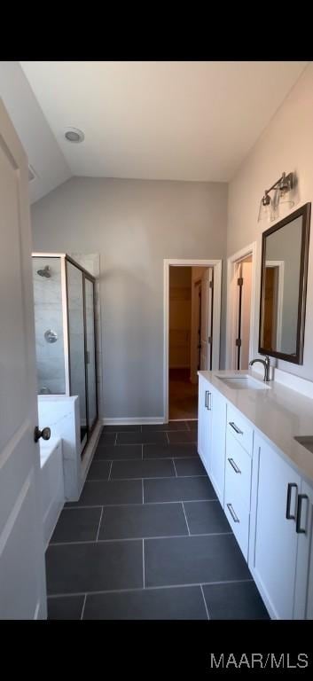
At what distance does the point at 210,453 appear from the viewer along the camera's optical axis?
214 centimetres

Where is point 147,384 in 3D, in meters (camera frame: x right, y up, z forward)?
(-0.11, -0.55, 3.38)

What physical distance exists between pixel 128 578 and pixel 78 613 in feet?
0.88

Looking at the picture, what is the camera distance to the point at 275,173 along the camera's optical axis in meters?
2.09

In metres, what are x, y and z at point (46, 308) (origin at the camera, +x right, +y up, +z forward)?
(-0.92, 0.27, 2.27)

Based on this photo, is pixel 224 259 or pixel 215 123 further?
pixel 224 259

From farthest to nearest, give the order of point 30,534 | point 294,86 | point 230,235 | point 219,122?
1. point 230,235
2. point 219,122
3. point 294,86
4. point 30,534

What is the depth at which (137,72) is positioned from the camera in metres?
1.72

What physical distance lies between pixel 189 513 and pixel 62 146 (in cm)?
327

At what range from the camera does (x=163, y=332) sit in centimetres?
333

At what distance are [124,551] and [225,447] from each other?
0.85 meters

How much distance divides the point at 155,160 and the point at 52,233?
1372 mm

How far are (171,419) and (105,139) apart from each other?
311cm

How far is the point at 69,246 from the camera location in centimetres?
315

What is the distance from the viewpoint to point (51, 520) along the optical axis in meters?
1.74

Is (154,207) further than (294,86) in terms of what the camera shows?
Yes

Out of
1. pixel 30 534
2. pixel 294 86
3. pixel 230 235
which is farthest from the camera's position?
pixel 230 235

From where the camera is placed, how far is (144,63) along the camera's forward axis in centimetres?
169

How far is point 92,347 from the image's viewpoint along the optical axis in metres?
3.19

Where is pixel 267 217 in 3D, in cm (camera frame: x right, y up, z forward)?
(91, 101, 223)

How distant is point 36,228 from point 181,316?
465 centimetres

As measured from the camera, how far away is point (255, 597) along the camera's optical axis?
1313 mm

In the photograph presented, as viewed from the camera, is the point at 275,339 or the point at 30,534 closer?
the point at 30,534
